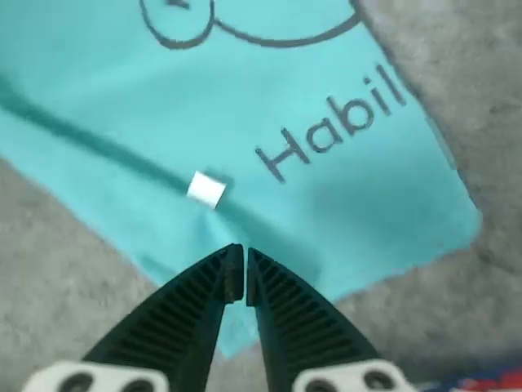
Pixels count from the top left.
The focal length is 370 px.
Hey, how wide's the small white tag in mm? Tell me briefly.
My estimate is 16 millimetres.

